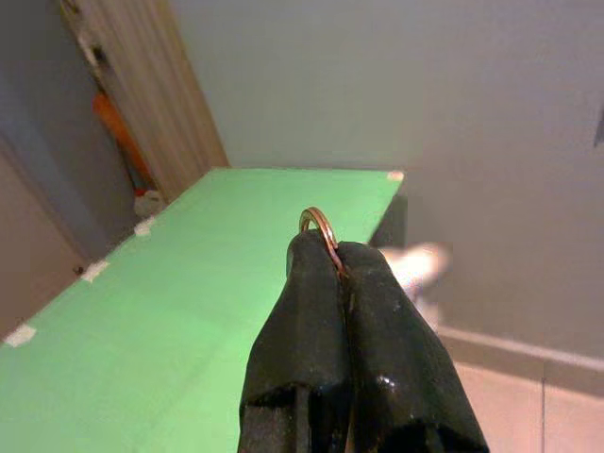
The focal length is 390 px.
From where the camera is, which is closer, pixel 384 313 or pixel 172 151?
pixel 384 313

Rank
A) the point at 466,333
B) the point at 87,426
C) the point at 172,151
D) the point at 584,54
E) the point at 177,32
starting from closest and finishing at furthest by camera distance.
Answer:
the point at 87,426 → the point at 584,54 → the point at 177,32 → the point at 466,333 → the point at 172,151

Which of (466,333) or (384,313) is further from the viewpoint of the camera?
(466,333)

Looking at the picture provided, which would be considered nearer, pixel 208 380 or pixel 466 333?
pixel 208 380

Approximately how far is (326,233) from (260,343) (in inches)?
1.40

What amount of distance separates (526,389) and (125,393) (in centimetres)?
84.6

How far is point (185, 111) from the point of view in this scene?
0.995 m

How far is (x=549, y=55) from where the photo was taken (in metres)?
0.499

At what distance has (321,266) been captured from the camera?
0.076 metres

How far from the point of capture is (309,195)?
2.290ft

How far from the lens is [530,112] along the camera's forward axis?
552 mm

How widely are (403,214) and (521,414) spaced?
51.5cm

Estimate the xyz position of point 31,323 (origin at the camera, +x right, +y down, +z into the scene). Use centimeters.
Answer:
(-43.0, 14.7, 58.6)

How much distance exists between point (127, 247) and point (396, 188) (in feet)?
1.651

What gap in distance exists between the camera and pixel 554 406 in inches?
32.66

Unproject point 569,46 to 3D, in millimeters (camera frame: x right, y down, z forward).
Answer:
(343, -238, 485)

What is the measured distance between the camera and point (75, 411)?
432 mm

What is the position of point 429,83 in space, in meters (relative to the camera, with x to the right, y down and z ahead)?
(0.193, -0.227, 0.585)

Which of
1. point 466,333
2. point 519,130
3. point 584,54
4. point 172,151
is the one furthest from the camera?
point 172,151

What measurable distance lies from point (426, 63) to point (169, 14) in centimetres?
49.5

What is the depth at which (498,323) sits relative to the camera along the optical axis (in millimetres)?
845

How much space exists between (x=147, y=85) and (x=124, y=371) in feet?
2.594

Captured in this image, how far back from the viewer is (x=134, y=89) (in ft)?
3.344
